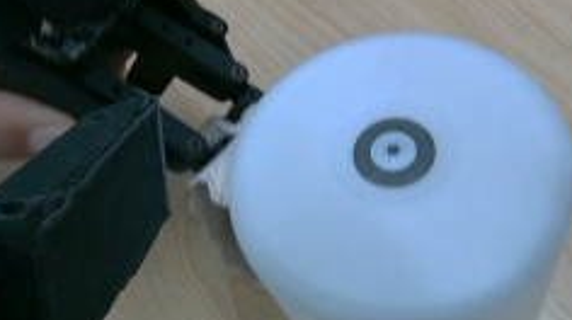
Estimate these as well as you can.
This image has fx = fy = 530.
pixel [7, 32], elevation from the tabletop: 128 mm
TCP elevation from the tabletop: 134 mm
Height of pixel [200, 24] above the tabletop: 88 mm
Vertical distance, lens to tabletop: 224 mm
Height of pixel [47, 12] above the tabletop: 128 mm
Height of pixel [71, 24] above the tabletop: 120 mm
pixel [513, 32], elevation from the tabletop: 0 mm
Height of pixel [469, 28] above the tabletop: 0 mm
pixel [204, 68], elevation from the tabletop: 79 mm
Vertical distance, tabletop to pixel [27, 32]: 125 mm
